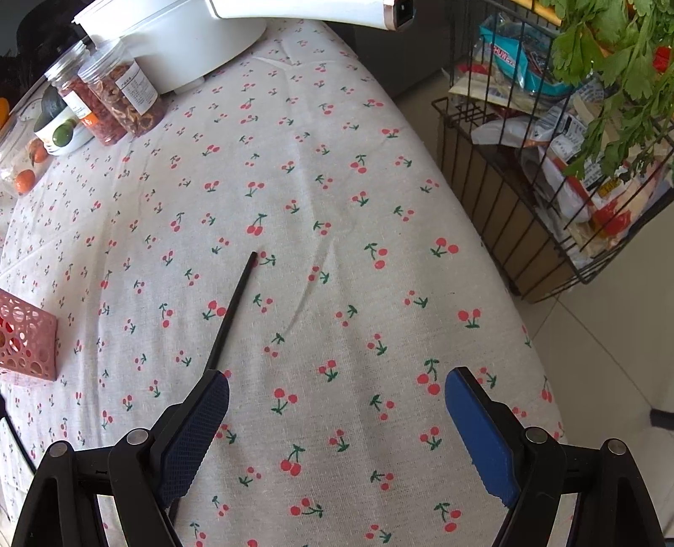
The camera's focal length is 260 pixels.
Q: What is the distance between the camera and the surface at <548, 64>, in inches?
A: ~6.7 inches
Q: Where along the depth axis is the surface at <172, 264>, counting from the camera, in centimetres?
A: ~21.4 centimetres
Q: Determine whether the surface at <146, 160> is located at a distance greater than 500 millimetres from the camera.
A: no
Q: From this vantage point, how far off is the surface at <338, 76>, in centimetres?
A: ~26.8 centimetres
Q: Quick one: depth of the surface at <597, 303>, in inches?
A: ~18.0 inches
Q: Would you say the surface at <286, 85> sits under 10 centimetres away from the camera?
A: no
